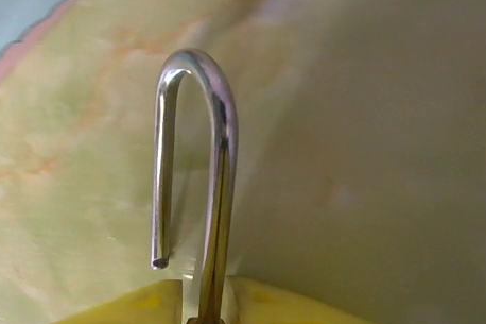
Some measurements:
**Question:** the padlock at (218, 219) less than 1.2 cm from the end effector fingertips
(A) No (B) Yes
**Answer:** A

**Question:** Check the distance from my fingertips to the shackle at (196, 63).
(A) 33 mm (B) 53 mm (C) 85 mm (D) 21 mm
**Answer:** B

